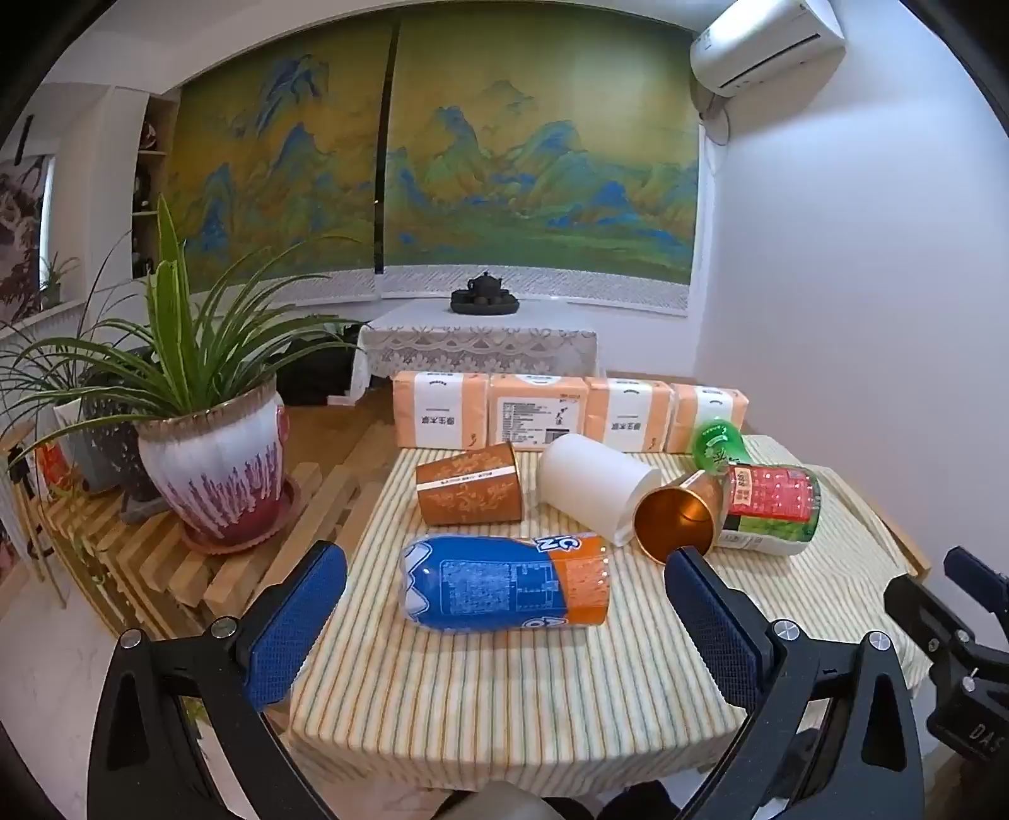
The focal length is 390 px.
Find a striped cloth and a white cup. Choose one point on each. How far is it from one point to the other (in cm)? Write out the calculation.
Striped cloth: at (504, 680), depth ≈ 20.4 cm
White cup: at (596, 489), depth ≈ 30.5 cm
Difference across the image ≈ 13.0 cm
Depth difference = 30.5 − 20.4 = 10.1 cm
Straight-line distance = √(difference across the image² + depth difference²) = √(13.0² + 10.1²) = 16.5 cm
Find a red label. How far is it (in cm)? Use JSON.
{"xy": [772, 504], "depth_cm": 26.6}
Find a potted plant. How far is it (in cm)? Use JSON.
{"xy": [210, 460], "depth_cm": 24.2}
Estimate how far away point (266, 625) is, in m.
0.063
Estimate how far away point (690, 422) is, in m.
0.452
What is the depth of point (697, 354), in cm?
178.9
